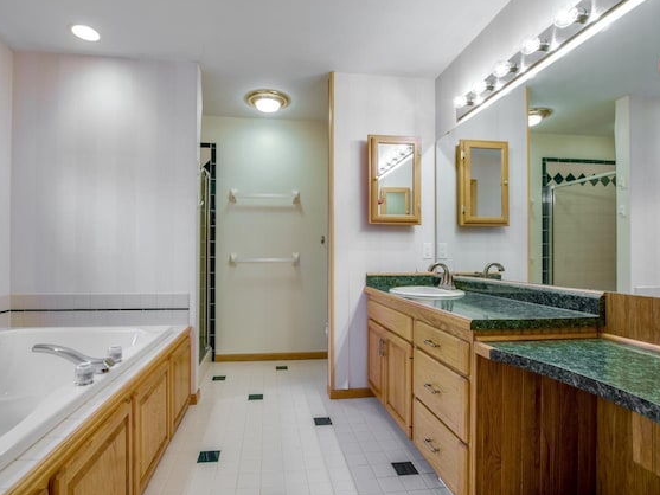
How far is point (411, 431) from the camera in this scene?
1.72m

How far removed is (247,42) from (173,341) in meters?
1.92

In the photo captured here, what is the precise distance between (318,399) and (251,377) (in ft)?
2.26

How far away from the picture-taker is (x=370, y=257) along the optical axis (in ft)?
8.17

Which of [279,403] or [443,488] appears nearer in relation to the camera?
[443,488]

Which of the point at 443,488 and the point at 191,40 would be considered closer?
the point at 443,488

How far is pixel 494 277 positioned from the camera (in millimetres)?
1977

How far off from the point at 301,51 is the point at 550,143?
1.58m

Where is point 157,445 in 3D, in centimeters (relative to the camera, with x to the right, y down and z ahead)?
(-86, 98, 158)

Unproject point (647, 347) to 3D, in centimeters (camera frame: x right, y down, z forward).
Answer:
(103, 33, 114)

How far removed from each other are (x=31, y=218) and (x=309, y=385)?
2321mm

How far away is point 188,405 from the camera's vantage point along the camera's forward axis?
223 centimetres

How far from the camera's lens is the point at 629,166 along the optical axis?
4.07 ft

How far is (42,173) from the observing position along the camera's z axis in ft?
6.97

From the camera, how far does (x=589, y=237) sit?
1.41m

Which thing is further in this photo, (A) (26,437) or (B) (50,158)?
(B) (50,158)

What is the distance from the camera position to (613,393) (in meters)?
0.80

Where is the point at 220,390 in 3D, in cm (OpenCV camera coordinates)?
(-85, 110, 250)

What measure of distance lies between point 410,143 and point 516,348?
171 cm

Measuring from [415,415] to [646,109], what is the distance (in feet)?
5.04

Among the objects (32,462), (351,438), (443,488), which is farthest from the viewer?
(351,438)

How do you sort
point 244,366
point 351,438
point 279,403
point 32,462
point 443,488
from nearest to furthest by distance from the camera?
point 32,462 < point 443,488 < point 351,438 < point 279,403 < point 244,366

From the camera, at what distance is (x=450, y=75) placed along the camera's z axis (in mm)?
2398
